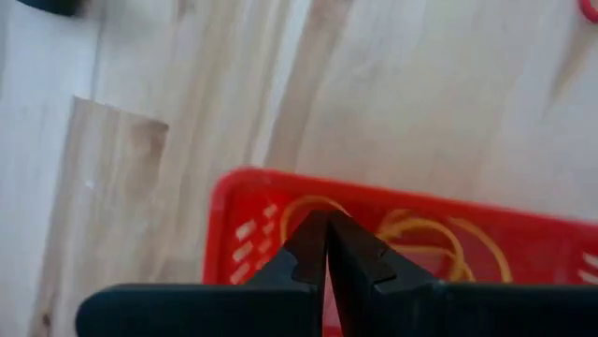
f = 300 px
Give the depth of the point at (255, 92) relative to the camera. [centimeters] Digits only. 13.0
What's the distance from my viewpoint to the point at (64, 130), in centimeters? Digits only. 13.4
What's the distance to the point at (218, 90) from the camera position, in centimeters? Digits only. 13.0
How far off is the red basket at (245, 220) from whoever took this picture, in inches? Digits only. 5.3
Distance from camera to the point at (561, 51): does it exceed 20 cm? Nope
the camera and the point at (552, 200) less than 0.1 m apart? Nope
